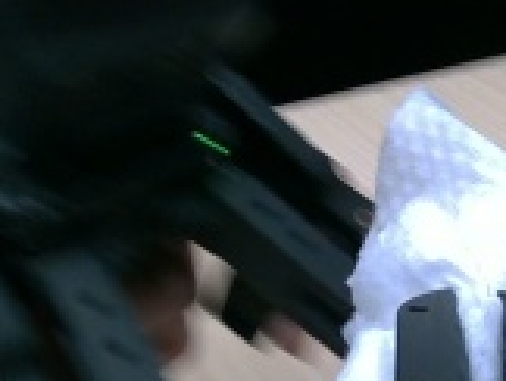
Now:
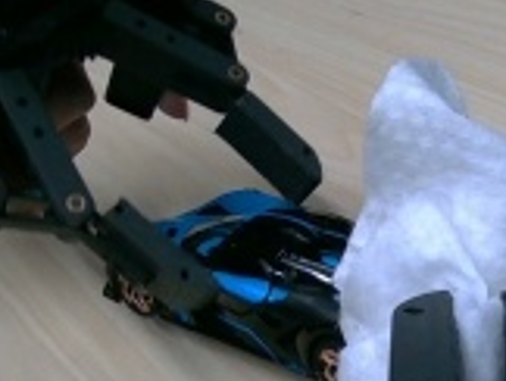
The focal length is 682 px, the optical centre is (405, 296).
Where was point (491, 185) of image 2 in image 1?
moved
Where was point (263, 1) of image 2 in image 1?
hidden
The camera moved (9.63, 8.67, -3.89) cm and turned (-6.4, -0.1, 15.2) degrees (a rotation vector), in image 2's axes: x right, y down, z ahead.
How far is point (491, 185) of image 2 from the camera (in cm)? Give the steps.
In image 1: it moved, so can't triangulate
Estimated depth: about 13.0 cm
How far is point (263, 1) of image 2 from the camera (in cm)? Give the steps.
In image 1: hidden, so can't triangulate
Estimated depth: about 48.0 cm
